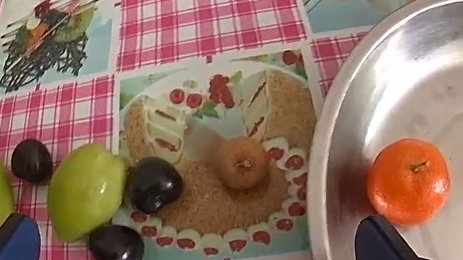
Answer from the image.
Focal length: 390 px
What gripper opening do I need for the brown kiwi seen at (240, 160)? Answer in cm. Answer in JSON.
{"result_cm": 2.6}
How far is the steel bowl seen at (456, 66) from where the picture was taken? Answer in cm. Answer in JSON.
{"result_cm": 18.7}
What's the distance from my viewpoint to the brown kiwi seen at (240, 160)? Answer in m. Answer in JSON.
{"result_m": 0.175}
